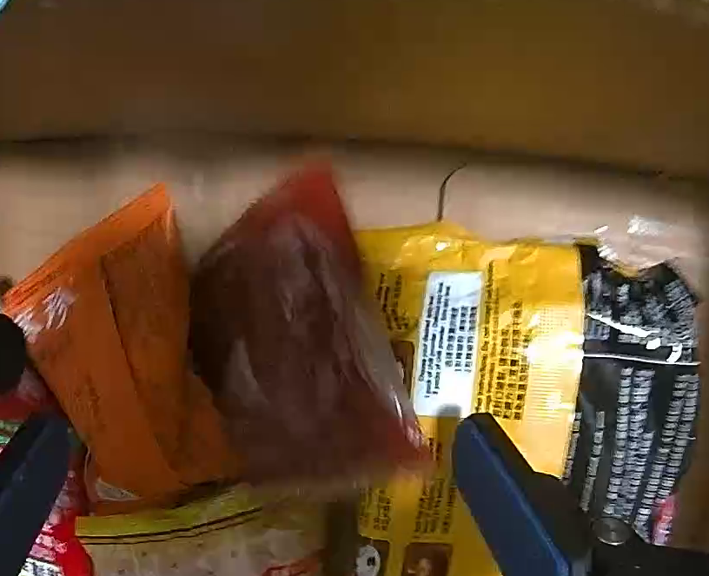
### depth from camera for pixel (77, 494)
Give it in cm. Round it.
Approx. 17 centimeters

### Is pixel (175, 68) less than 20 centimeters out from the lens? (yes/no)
Yes

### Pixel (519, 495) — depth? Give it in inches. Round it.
Approx. 3 inches

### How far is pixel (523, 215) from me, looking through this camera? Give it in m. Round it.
Approx. 0.17 meters

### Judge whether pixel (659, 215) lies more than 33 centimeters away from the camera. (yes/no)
No

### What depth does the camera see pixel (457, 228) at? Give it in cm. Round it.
Approx. 16 centimeters

